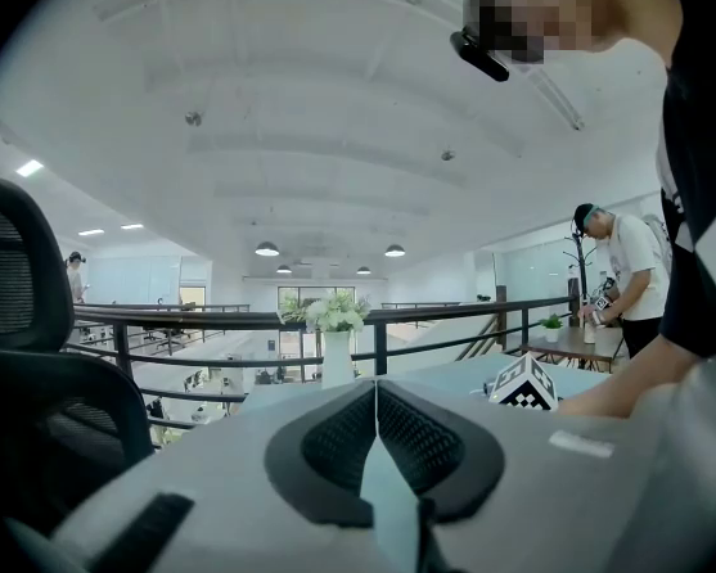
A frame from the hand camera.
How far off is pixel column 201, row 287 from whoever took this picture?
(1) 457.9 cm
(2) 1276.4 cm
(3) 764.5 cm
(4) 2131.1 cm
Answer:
1
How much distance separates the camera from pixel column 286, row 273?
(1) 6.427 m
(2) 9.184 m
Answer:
1
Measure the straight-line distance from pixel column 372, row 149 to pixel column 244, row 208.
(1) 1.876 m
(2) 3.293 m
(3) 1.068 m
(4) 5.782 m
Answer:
2
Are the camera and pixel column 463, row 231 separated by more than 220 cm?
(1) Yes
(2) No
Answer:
1
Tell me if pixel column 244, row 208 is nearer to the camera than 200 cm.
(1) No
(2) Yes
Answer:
1
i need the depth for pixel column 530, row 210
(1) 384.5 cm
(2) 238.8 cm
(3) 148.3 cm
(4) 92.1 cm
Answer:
2
